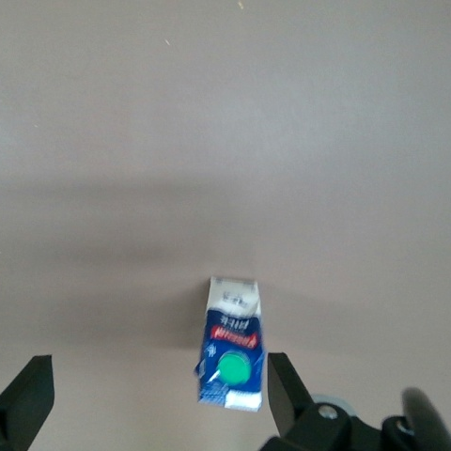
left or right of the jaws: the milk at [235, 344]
Right
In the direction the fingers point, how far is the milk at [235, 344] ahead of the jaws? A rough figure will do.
10in
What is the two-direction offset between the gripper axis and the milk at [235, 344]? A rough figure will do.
Right: 3in; down: 4in
